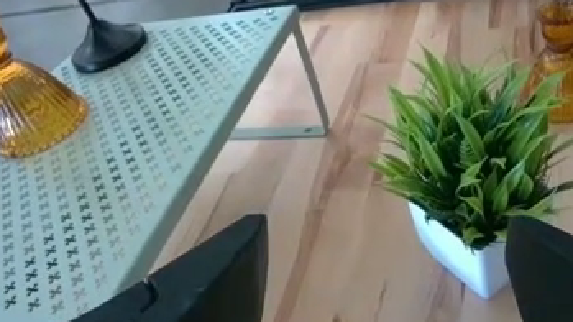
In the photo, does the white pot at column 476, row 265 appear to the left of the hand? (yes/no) no
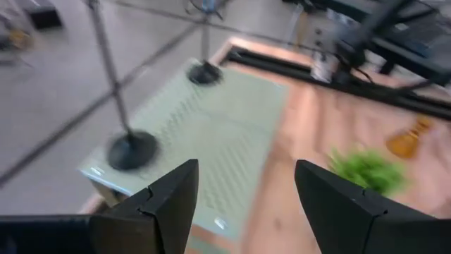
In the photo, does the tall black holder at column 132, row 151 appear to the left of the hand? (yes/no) yes
